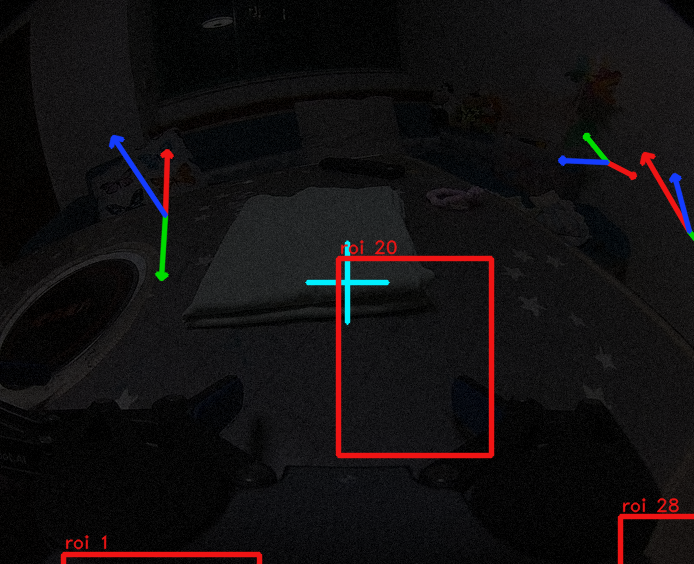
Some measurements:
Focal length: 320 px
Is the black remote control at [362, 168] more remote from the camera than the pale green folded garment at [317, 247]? Yes
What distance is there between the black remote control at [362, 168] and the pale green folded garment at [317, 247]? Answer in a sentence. It comes to 0.317m.
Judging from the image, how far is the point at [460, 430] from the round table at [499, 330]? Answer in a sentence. They're about 0.088m apart.
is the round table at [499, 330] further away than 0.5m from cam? No
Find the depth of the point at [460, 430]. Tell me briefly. Close to 0.154m.
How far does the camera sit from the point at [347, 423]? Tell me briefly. About 0.164m.
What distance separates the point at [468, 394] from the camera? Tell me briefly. Estimated at 0.117m.
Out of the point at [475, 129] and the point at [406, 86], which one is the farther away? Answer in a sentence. I'd go with the point at [406, 86].
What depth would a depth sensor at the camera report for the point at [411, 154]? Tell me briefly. About 1.867m from the camera.
